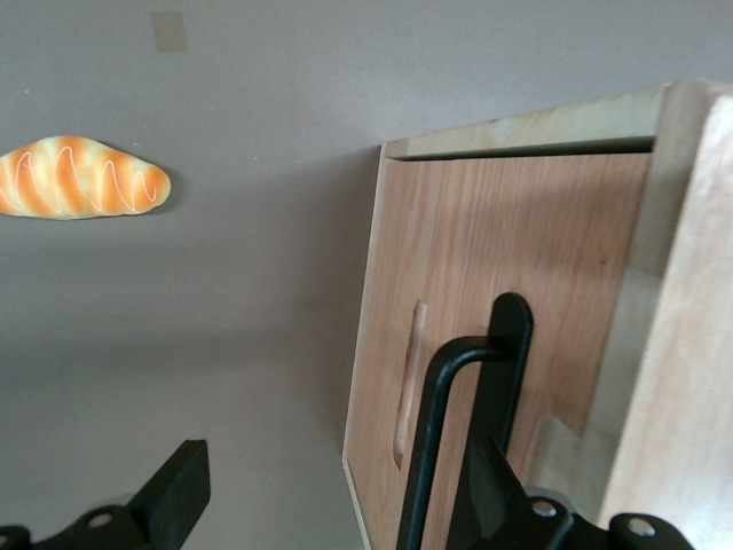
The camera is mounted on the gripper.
Operator: Of pixel 41,328 and pixel 517,194, which one is farther from the camera? Tell me briefly.
Robot: Pixel 41,328 is further.
Operator: which one closer to camera, pixel 415,254 or pixel 544,80? Tell me briefly.
Robot: Looks like pixel 415,254.
Operator: What depth would a depth sensor at the camera report for pixel 266,354? No need to be exact. Tell me briefly.
Robot: It's roughly 437 millimeters from the lens.
Operator: I need the actual distance from pixel 415,254 to pixel 667,358, not the on-screen one. No need to be exact. Tell me briefly.
Robot: Just about 200 millimeters.
Operator: Which is farther from the spot the photo was taken from, pixel 667,358 or pixel 299,264? Tell me briefly.
Robot: Pixel 299,264, it's more distant.
Operator: Please give distance of pixel 266,354 from pixel 544,80. No need to be exact. Tell me briefly.
Robot: Roughly 385 millimeters in a straight line.
Operator: Pixel 517,194 is how far from pixel 299,264? No need to be exact. Tell me briefly.
Robot: approx 267 millimeters
